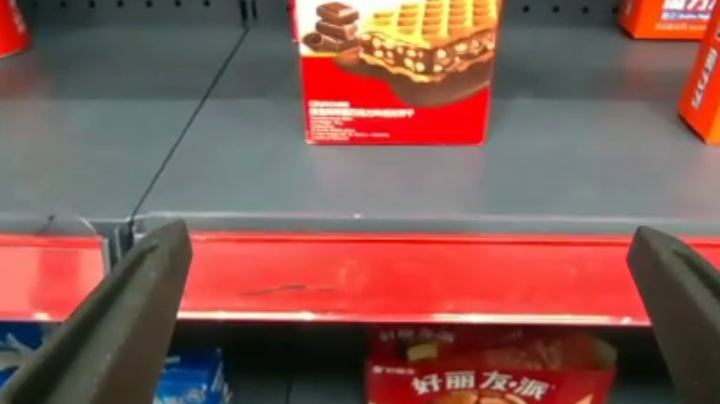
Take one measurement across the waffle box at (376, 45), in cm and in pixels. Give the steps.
Actual size ≈ 9.7 cm
Edges: (299, 45), (497, 45)
Size in the image = 497 - 299 = 198 px
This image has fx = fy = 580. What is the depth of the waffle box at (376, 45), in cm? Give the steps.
Depth = focal length * actual size / size in the image = 580 * 9.7 / 198 = 28.4 cm
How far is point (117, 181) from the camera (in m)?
0.286
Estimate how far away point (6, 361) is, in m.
0.616
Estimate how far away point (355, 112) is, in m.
0.302
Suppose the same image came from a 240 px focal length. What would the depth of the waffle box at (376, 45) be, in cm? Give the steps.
Depth = focal length * actual size / size in the image = 240 * 9.7 / 198 = 11.8 cm
